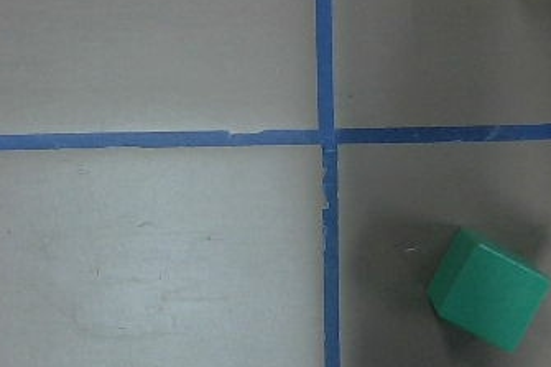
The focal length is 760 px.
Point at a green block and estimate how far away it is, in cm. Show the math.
Location: (486, 290)
Edge pixels: (439, 265), (534, 315)
Size in pixels = sqrt((534 - 439)**2 + (315 - 265)**2) = 107 px
Real size ~ 6.1 cm
Distance = focal length * real size / size in pixels = 760 * 6.1 / 107 = 43.3 cm
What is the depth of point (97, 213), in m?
0.49
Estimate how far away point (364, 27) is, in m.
0.47
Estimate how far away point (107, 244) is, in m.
0.49
